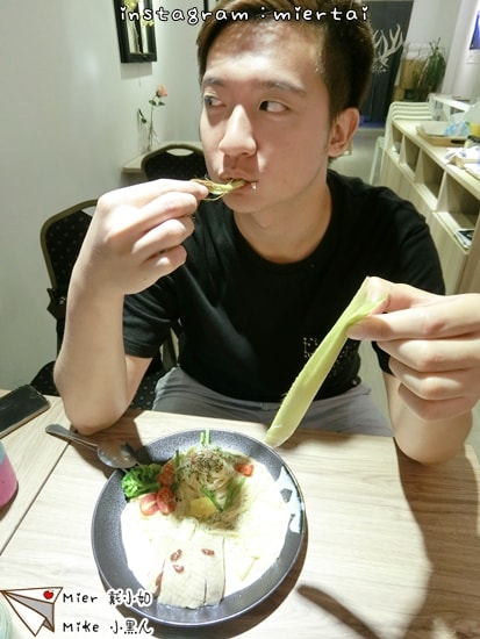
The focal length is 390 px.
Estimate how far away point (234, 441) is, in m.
0.46
